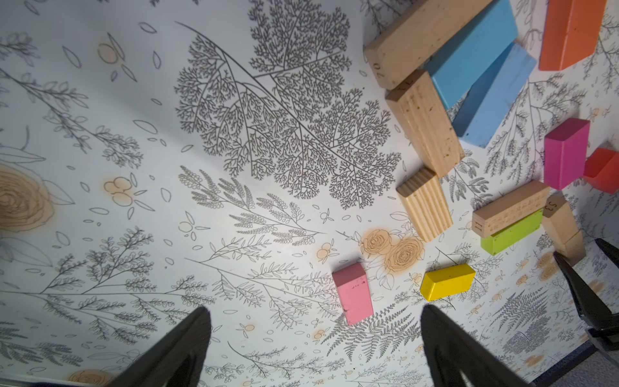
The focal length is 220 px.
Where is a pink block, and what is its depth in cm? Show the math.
Location: (355, 293)
Endpoints: (339, 299), (368, 289)
Span in pixels = √((368 − 339)² + (299 − 289)²) = 31 px
True span ≈ 2.9 cm
Distance = focal length × true span ÷ span in pixels = 220 × 2.9 ÷ 31 = 20.6 cm
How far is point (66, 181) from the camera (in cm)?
11.7
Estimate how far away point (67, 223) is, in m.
0.126
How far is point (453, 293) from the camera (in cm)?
24.7
